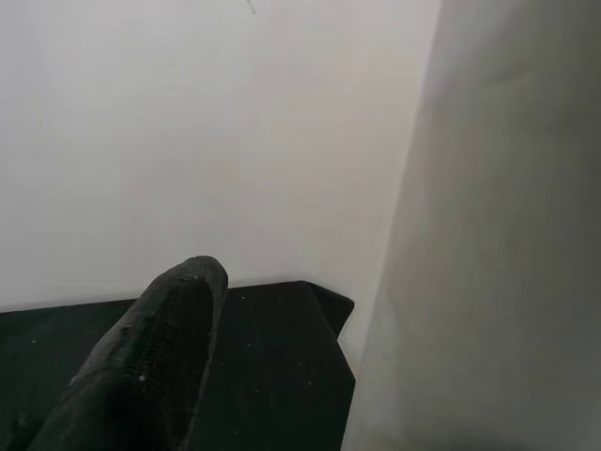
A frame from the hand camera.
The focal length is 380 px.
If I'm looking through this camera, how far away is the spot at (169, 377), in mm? 68
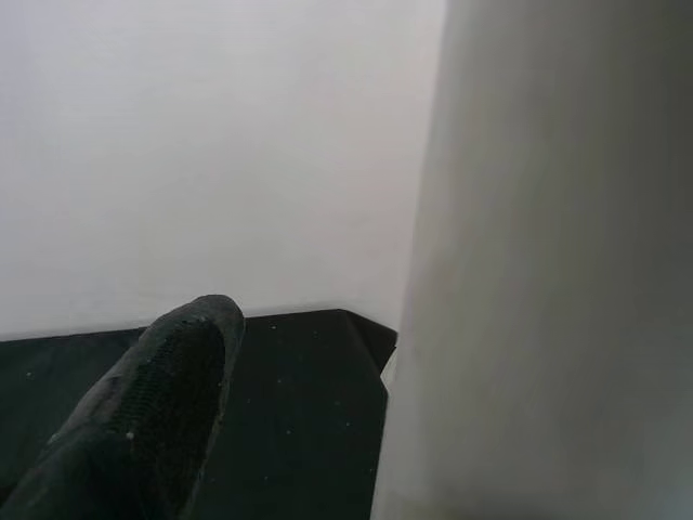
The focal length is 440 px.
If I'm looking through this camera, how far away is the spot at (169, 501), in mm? 71
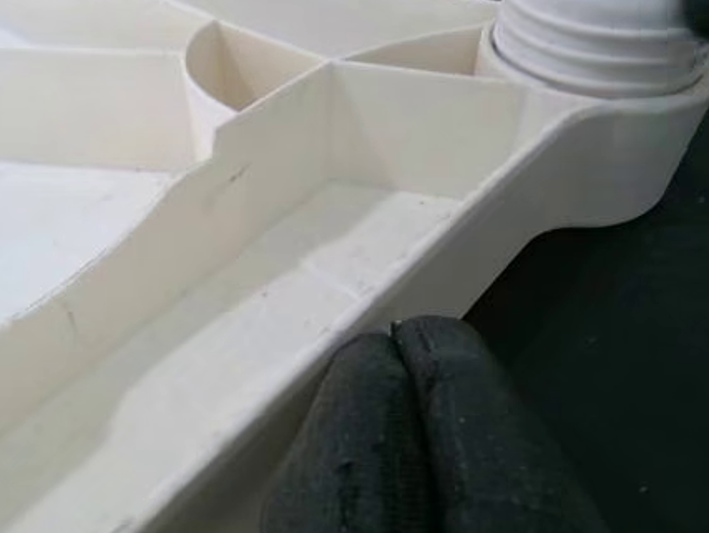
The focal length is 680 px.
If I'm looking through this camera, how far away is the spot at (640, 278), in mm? 160
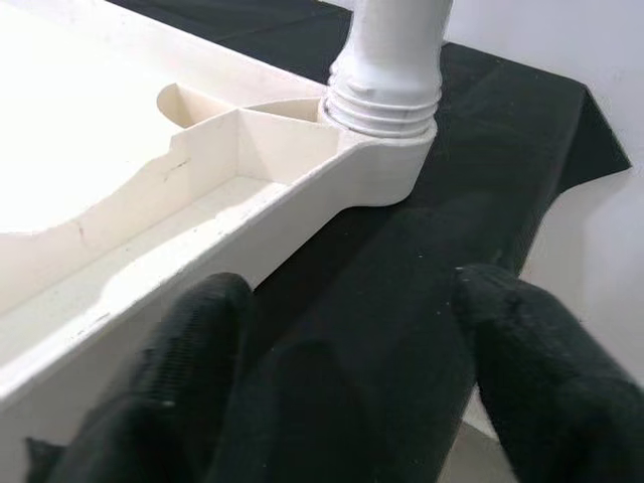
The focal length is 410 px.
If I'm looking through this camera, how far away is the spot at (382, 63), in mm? 179
